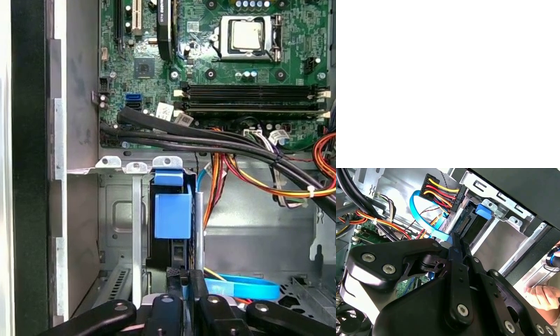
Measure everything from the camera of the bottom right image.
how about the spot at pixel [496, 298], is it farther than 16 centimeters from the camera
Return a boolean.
False
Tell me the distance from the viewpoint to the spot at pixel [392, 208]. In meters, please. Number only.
0.235
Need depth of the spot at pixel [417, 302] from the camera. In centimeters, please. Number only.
6.6
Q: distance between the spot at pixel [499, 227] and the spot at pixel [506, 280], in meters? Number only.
0.165
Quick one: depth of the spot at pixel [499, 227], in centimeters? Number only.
25.4
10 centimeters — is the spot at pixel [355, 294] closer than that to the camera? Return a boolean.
True
